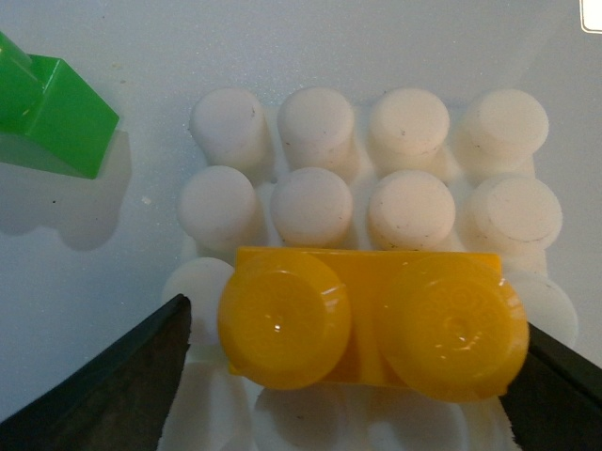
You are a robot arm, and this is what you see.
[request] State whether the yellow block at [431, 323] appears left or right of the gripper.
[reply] Right.
